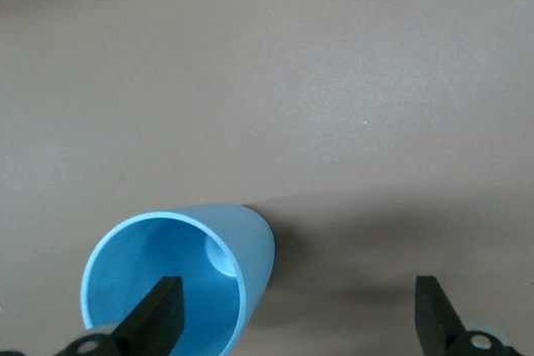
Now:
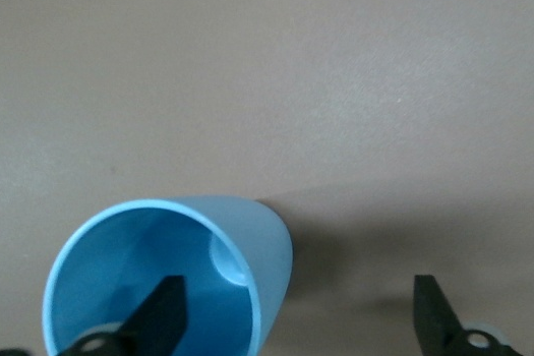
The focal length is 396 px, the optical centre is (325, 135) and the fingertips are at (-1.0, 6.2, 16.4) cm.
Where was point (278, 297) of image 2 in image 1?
[261, 284]
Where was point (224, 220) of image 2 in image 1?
[217, 225]
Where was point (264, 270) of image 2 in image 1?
[250, 265]
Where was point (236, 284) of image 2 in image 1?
[227, 276]
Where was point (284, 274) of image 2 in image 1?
[267, 267]
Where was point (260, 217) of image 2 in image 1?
[249, 220]
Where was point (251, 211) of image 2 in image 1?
[241, 216]
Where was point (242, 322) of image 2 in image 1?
[230, 309]
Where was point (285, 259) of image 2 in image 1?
[268, 256]
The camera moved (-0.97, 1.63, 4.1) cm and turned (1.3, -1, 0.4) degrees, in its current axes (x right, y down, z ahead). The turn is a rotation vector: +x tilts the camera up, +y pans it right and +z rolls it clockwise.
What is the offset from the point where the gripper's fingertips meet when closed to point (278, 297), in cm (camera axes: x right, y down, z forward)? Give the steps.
Match in image 1: (261, 284)
Lens distortion: small
Without the rotation = (261, 284) rotated by (-1.3, 1, -0.4) degrees = (269, 294)
Parallax in x = 269 - 278 = -9 px, too small to triangulate
Depth by eye ≈ 16.9 cm
Right of the camera = (x - centre x) · depth / focal length = (278 - 325) · 16.9 / 396 = -2.0 cm
Down from the camera = (y - centre y) · depth / focal length = (297 - 135) · 16.9 / 396 = 6.9 cm
Offset = (right, down, depth) - fingertips = (-2.0, 6.9, 16.9) - (-1.0, 6.2, 16.4) = (-1.0, 0.7, 0.5) cm
Between the fingers? yes
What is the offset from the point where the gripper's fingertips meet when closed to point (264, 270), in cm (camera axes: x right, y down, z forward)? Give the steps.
Match in image 1: (250, 265)
Lens distortion: small
Without the rotation = (250, 265) rotated by (-1.3, 1, -0.4) degrees = (258, 275)
Parallax in x = 258 - 264 = -6 px, too small to triangulate
Depth by eye ≈ 14.9 cm
Right of the camera = (x - centre x) · depth / focal length = (264 - 325) · 14.9 / 396 = -2.3 cm
Down from the camera = (y - centre y) · depth / focal length = (270 - 135) · 14.9 / 396 = 5.1 cm
Offset = (right, down, depth) - fingertips = (-2.3, 5.1, 14.9) - (-1.0, 6.2, 16.4) = (-1.3, -1.1, -1.5) cm
Between the fingers? maybe
